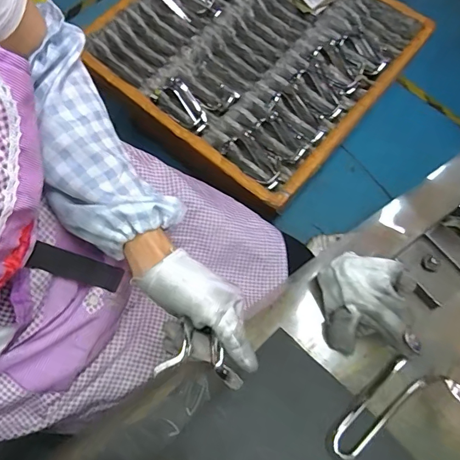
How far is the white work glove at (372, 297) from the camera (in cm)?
40.0
